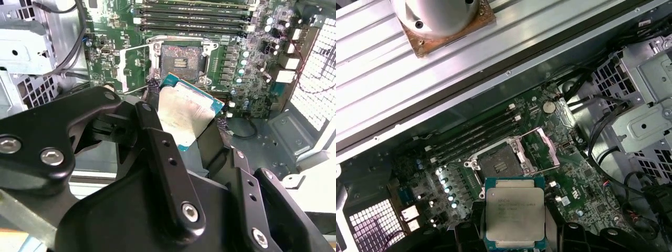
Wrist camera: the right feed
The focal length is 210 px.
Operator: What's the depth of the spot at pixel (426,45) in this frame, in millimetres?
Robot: about 364 mm
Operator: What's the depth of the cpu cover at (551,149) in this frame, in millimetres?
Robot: about 283 mm
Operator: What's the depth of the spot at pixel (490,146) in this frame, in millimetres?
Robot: about 337 mm
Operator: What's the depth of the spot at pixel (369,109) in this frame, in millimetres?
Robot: about 364 mm
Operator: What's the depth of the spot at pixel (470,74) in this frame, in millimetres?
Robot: about 367 mm
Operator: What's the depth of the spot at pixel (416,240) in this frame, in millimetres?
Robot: about 96 mm
